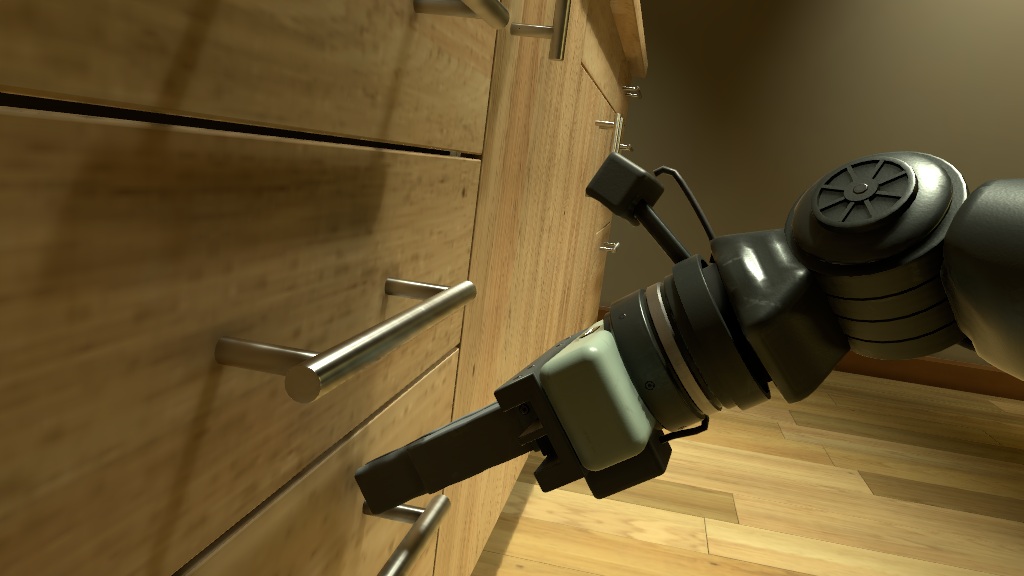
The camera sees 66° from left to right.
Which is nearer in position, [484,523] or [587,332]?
[587,332]

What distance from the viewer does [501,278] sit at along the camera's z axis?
2.413ft

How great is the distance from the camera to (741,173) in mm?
2745

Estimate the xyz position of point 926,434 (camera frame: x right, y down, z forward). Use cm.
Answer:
(111.2, 39.3, 211.2)

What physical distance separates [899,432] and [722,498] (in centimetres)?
86.8

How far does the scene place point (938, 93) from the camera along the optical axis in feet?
8.52

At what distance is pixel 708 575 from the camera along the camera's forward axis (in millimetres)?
1199

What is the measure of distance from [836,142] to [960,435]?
3.437 ft

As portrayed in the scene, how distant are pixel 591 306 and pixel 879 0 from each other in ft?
4.91

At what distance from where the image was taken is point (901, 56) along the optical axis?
260.1 centimetres

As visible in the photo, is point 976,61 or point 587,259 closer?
point 587,259

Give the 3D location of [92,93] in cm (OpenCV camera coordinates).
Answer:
(-9.8, -4.5, 18.4)

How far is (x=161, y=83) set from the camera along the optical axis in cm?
20.8

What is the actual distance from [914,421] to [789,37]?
131.2cm

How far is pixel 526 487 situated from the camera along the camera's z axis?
1.44m

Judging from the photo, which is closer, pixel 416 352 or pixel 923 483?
pixel 416 352

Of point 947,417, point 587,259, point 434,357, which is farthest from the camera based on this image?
point 947,417

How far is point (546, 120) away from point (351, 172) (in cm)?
54.1

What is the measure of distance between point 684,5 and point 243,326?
2.71 m

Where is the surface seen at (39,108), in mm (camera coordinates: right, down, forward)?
(-376, -143, 627)

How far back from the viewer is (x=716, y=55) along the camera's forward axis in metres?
2.71

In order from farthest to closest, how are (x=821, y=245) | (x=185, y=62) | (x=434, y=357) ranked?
(x=434, y=357) → (x=821, y=245) → (x=185, y=62)

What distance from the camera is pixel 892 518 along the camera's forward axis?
1.51 meters
